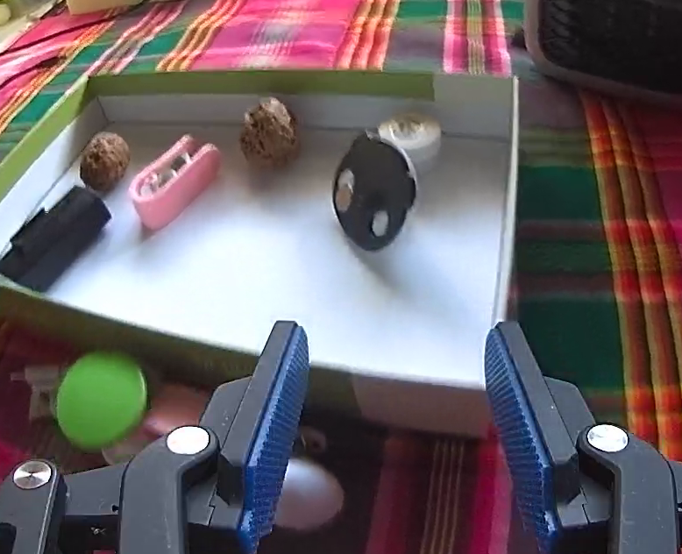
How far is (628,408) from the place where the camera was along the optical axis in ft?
0.50

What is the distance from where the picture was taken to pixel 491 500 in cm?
14.5

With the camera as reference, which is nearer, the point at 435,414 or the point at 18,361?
the point at 435,414

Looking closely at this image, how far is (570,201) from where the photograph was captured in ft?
0.70

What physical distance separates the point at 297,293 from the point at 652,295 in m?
0.13

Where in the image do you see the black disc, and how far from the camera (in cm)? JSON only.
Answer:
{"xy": [373, 190], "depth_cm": 19.6}

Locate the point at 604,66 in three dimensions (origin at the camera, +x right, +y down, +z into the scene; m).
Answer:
(0.132, -0.103, 0.233)

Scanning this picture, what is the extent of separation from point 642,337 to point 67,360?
21.6cm

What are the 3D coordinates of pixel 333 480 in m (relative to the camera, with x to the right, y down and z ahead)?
(-0.003, 0.056, 0.140)

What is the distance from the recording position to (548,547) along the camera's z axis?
0.227 feet

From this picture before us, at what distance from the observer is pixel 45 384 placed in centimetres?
17.7

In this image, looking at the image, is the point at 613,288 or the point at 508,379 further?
the point at 613,288

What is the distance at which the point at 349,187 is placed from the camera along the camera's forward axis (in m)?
0.21

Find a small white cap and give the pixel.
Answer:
(411,133)

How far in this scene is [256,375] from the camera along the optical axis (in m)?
0.10

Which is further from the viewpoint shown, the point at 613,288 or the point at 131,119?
the point at 131,119

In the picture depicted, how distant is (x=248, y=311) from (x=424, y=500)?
9.4 cm

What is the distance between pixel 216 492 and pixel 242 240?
155 mm

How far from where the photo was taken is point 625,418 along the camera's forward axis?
15.1 centimetres
